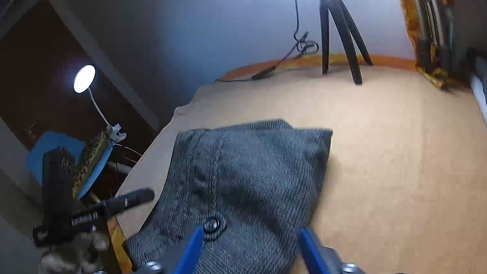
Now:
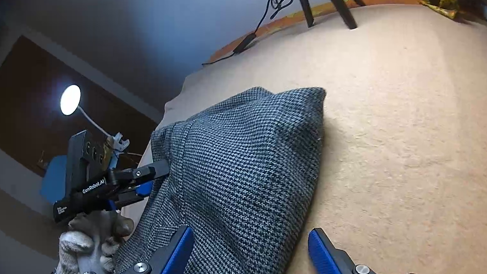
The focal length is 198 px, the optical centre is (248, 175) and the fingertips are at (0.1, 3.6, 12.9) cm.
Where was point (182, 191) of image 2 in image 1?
[216, 187]
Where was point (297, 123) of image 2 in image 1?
[315, 153]
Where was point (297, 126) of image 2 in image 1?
[314, 155]
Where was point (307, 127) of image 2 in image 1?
[320, 157]
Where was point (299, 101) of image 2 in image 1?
[317, 137]
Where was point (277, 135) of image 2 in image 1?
[305, 159]
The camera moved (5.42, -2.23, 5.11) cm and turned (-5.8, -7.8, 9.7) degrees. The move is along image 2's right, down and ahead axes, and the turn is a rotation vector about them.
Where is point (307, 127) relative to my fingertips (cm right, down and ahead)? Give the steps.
In image 1: (320, 157)
Lens distortion: too large to triangulate
Estimated depth ≈ 12.0 cm
Right of the camera ≈ 3.8 cm
Down from the camera ≈ -3.1 cm
From the fingertips = (right, down, depth) - fingertips = (3.8, -3.1, 12.0) - (0.1, 3.6, 12.9) = (3.7, -6.7, -0.9) cm
Would closing now pinch that exact spot? no
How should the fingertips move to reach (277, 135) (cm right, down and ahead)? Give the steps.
In image 1: (305, 159)
Lens distortion: small
Corrected for the turn = (305, 159) rotated by (5.8, 7.8, -9.7) degrees = (331, 125)
Disparity in x = 331 - 277 = 54 px
Pixels from centre = 331 - 248 = 83 px
Depth = (focal length * move right - pixels from centre * move ahead) / disparity = (198 * 5.42 - 83 * 5.11) / 54 = (1073.16 - 424.13) / 54 = 649.03 / 54 = 12.0 cm
Right of the camera = (x - centre x) * depth / focal length = (277 - 248) * 12.0 / 198 = 1.8 cm
Down from the camera = (y - centre y) * depth / focal length = (135 - 175) * 12.0 / 198 = -2.4 cm
From the fingertips = (right, down, depth) - fingertips = (1.8, -2.4, 12.0) - (0.1, 3.6, 12.9) = (1.7, -6.0, -0.9) cm
Would closing now pinch that exact spot? no
